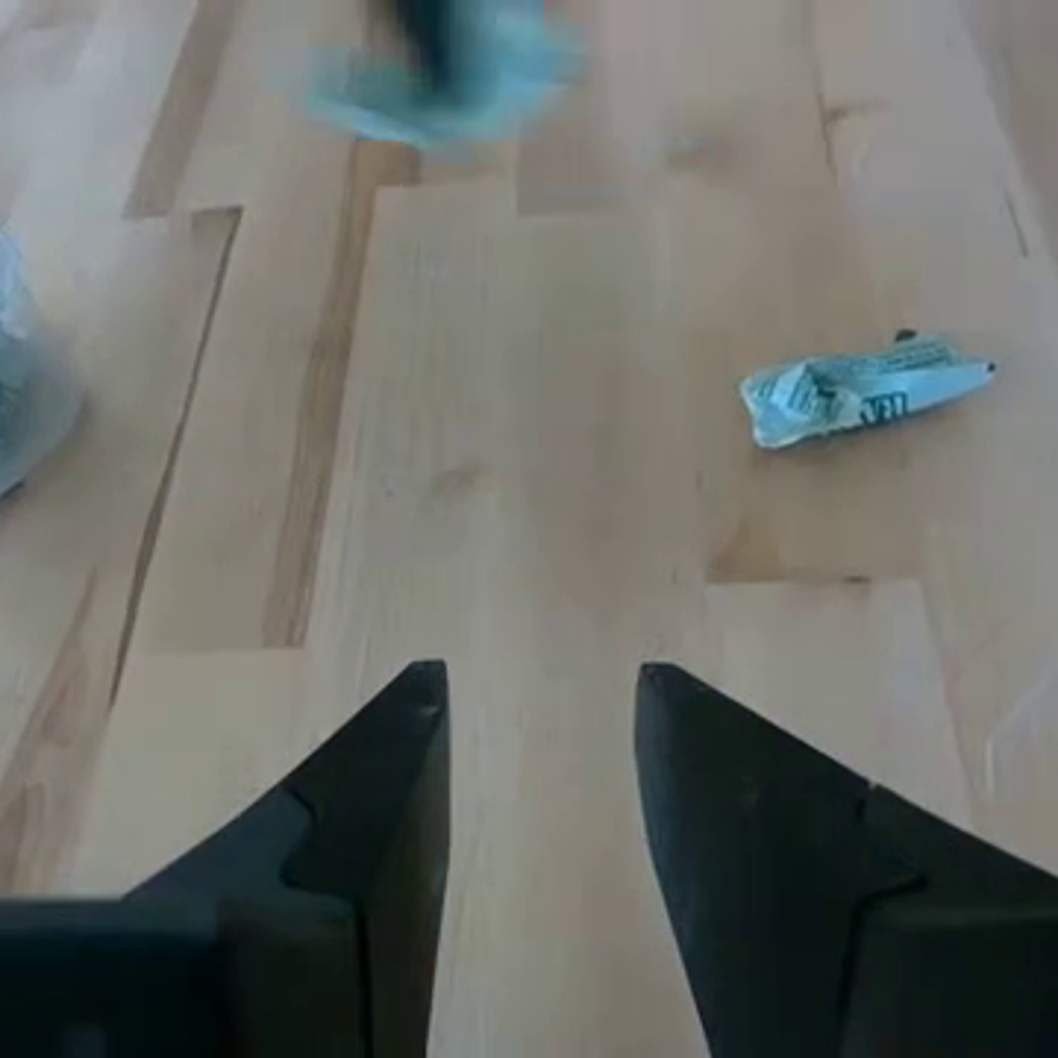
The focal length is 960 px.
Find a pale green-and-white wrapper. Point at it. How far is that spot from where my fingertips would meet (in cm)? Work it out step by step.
Where the fingertips would meet: pixel (546, 704), depth: about 11.0 cm
Pale green-and-white wrapper: pixel (824, 395), depth: about 20.8 cm
Forward = object depth - fingertip depth = 20.8 - 11.0 = 9.8 cm
Right of the fingertips: about 7.0 cm
Down from the fingertips: about -5.0 cm
Distance = sqrt(forward^2 + right^2 + down^2) = sqrt(9.8^2 + 7.0^2 + (-5.0)^2) = 13.0 cm
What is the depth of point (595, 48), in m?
0.309
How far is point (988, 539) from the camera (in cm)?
19.5
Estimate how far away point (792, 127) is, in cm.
27.2
